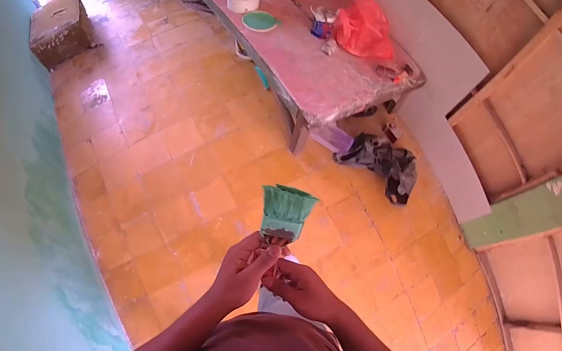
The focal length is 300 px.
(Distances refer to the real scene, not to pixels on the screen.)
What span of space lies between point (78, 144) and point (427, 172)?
7.156ft

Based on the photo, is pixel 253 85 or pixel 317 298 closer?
pixel 317 298

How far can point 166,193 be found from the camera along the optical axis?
149.8 centimetres

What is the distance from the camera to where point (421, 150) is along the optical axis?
5.855ft

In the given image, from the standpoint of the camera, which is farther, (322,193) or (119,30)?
(119,30)

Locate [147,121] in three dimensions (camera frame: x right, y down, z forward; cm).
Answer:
(-77.6, -34.1, 163.5)

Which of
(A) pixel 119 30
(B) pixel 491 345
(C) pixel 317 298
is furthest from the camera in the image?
(A) pixel 119 30

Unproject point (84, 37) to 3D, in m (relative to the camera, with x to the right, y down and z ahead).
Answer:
(-1.325, -1.061, 1.633)

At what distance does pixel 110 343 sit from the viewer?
3.222 ft

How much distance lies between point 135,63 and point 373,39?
1497 mm

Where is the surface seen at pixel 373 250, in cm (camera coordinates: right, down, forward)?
(50.8, 38.9, 153.5)

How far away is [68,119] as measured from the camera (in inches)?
62.59

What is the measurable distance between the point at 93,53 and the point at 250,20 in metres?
1.260

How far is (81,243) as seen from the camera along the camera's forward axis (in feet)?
4.040

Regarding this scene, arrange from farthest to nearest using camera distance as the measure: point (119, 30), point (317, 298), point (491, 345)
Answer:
point (119, 30) → point (491, 345) → point (317, 298)

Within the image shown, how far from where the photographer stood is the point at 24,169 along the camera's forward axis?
3.134 feet

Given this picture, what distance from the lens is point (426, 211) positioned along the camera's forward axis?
5.391ft

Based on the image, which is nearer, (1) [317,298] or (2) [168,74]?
(1) [317,298]

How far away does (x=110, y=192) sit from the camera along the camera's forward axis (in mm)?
1448

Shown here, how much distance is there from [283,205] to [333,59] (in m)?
1.260

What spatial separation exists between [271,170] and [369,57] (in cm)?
80.2

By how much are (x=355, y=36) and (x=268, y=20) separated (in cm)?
45.8

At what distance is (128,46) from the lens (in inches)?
72.18
